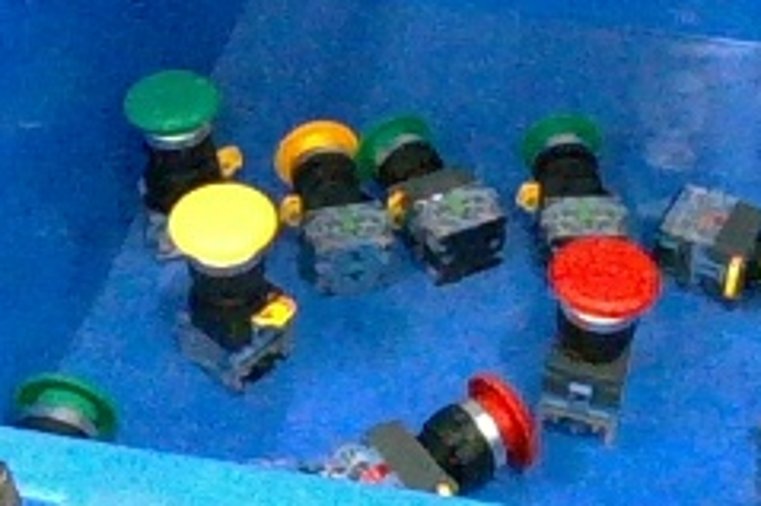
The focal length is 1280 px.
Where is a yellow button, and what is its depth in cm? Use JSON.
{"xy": [221, 224], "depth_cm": 46.3}
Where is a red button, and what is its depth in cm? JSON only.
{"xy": [603, 284], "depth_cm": 45.3}
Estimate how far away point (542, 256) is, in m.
0.56
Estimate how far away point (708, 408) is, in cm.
50.0
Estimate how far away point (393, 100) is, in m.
0.65
